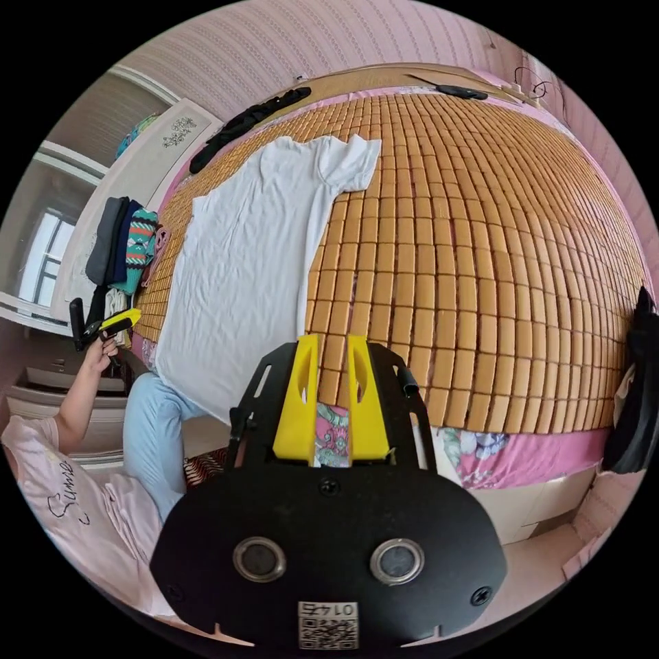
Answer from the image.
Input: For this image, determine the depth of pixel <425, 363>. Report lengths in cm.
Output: 17.4 centimeters.
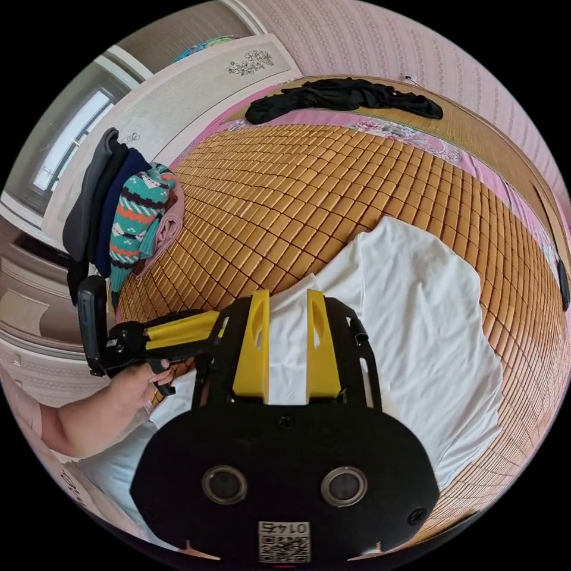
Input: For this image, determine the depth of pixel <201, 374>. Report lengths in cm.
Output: 6.3 centimeters.
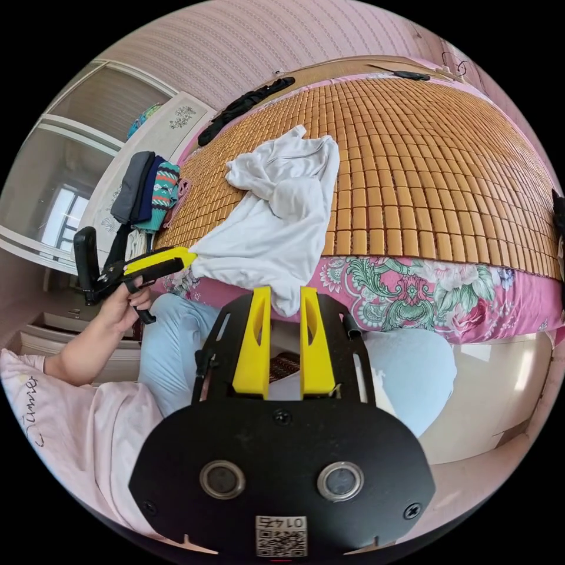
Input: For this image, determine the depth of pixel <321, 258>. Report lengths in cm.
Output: 23.0 centimeters.
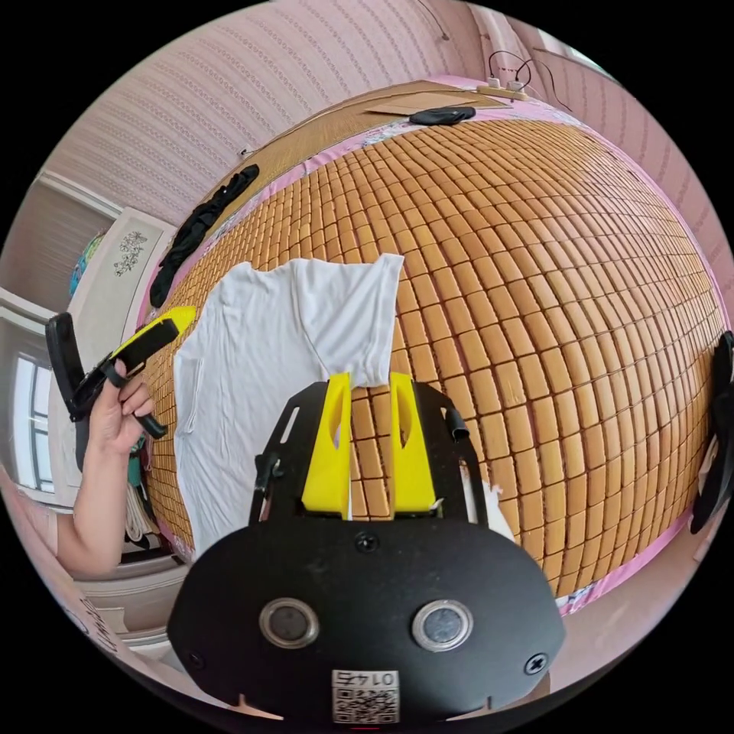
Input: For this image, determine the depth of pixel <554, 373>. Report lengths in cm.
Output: 14.1 centimeters.
